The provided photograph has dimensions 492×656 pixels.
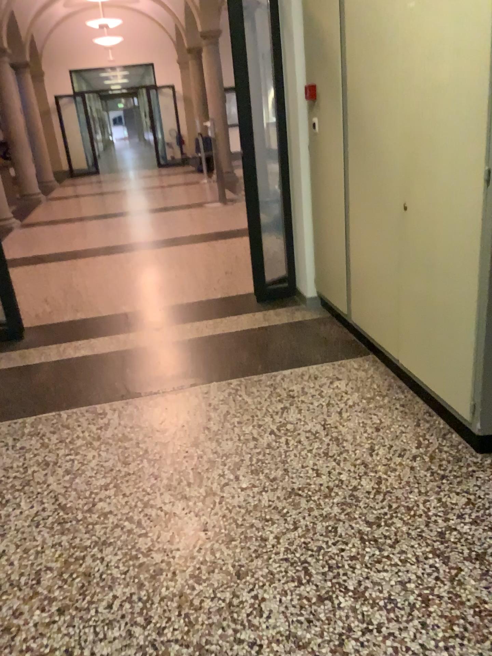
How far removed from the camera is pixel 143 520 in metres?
2.11

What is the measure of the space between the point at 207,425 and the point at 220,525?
70 centimetres

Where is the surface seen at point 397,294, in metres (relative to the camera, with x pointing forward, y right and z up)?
(2.74, 0.76, 0.13)

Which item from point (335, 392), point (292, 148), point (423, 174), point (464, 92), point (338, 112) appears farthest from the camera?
point (292, 148)

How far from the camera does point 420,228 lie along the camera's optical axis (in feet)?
7.84

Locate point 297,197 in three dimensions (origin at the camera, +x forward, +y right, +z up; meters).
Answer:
(3.96, 0.38, 0.89)

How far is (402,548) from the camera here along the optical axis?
1.85 metres

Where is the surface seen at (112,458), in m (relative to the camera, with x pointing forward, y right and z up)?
(2.51, -0.60, -0.63)

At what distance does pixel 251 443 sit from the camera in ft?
8.25

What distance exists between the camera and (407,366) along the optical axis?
2.77 metres

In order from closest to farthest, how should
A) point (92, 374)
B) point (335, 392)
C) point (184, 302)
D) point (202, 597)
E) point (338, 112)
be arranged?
1. point (202, 597)
2. point (335, 392)
3. point (338, 112)
4. point (92, 374)
5. point (184, 302)

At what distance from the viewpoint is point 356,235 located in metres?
3.15

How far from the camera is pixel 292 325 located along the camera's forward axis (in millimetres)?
3752

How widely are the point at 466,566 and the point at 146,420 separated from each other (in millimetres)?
1619

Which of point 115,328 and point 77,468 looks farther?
point 115,328

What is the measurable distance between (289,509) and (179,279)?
3125 millimetres

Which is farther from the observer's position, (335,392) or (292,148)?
(292,148)

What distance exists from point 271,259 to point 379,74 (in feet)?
6.73

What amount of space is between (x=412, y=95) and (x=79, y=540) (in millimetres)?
2194

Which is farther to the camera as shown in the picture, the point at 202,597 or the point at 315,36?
the point at 315,36

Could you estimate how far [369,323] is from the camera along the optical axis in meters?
3.22

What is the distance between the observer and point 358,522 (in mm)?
1980

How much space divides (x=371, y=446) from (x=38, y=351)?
2384 millimetres
